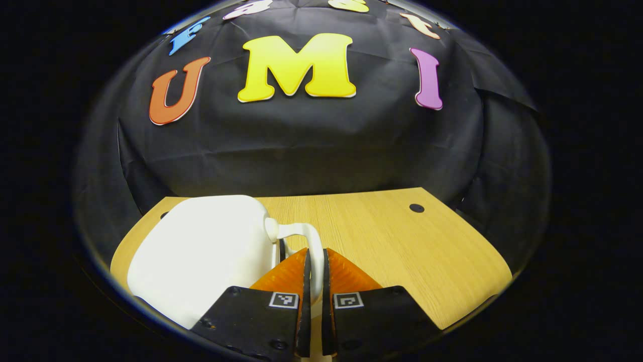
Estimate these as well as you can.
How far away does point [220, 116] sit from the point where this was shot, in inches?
14.2 inches.
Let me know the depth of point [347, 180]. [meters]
0.520 meters.
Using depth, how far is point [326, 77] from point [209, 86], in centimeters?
36.0 centimeters.
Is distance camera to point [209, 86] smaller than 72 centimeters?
Yes.
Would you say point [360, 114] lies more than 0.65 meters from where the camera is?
No.
